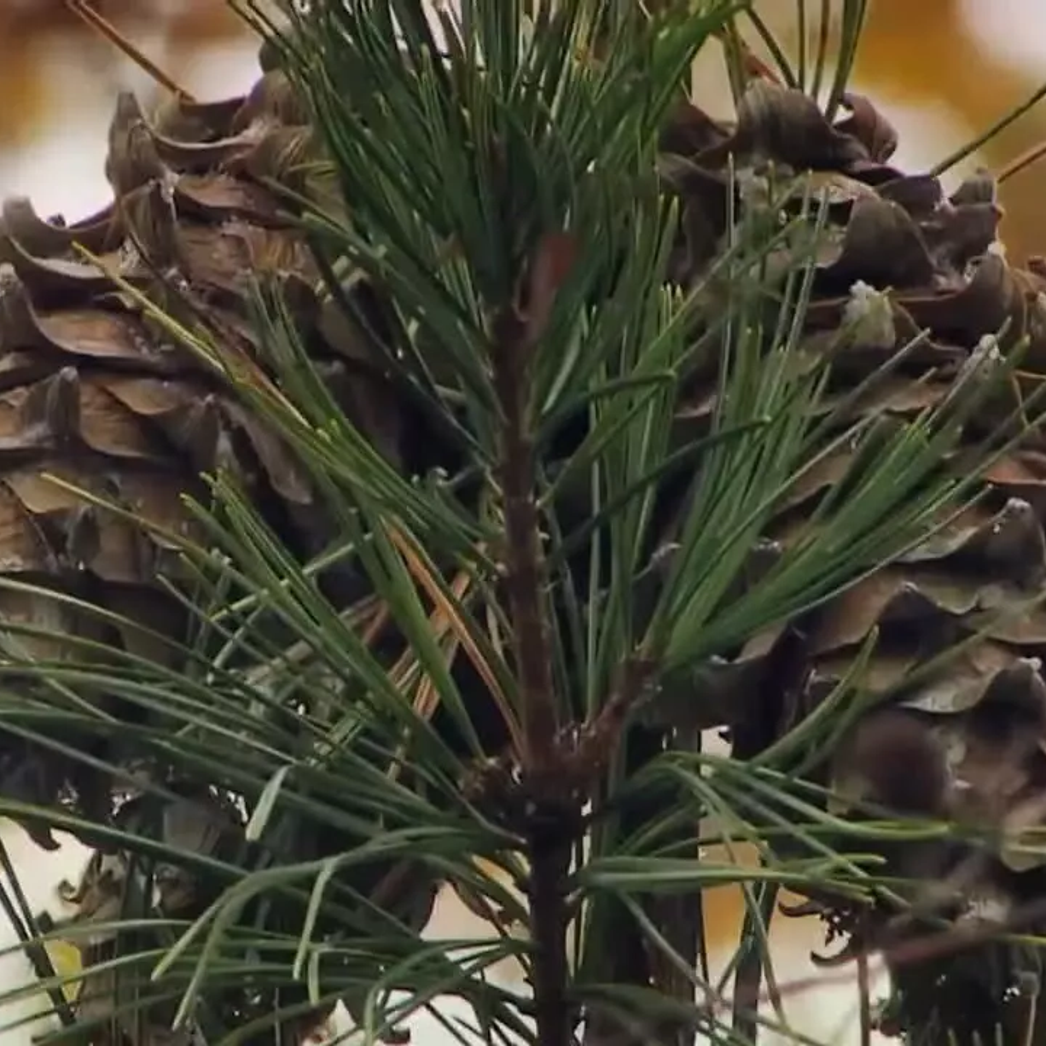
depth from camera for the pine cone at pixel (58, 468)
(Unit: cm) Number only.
39.9
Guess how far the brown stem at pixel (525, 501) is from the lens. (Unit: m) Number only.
0.351
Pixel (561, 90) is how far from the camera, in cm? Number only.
37.2
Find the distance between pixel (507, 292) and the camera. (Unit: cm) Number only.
35.1
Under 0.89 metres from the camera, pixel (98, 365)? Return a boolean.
true
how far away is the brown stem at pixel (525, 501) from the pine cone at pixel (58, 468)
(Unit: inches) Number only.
3.1
